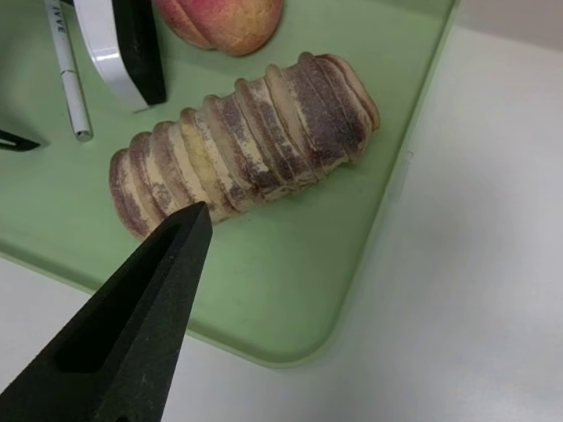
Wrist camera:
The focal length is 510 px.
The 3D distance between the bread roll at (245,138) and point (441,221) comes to 11 centimetres.
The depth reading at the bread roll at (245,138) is 27 centimetres.
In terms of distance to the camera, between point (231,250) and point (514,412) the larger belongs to point (231,250).
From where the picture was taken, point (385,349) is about 27 centimetres away.
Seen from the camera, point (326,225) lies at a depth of 29 centimetres.
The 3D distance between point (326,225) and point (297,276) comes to 3 centimetres.
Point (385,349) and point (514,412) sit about 7 centimetres from each other.
